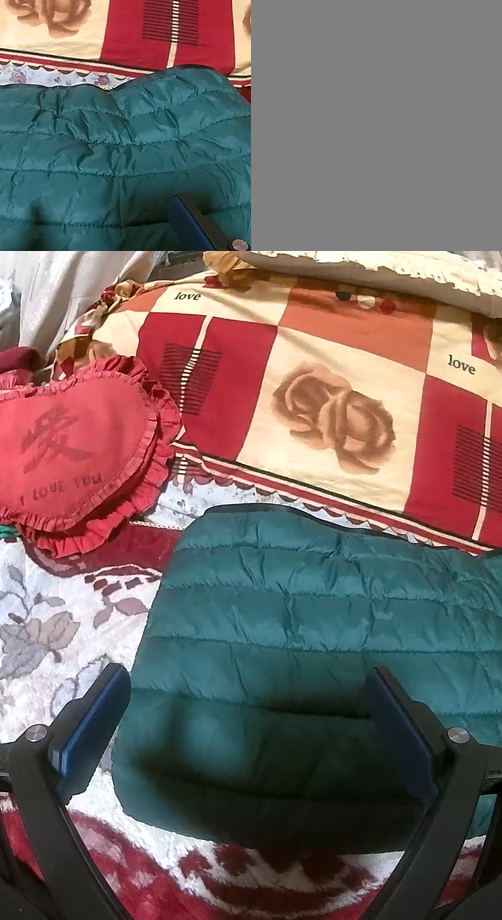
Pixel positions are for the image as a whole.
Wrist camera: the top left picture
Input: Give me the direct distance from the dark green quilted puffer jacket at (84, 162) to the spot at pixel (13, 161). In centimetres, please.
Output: 6.1 cm
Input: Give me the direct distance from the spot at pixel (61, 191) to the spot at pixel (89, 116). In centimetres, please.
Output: 9.4 cm
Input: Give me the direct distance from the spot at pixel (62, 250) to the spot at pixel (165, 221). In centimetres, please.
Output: 7.5 cm
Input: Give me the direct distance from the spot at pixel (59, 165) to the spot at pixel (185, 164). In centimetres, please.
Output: 10.6 cm
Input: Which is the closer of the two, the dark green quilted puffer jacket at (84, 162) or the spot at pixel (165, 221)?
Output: The spot at pixel (165, 221)
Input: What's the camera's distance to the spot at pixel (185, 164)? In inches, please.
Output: 7.7 in
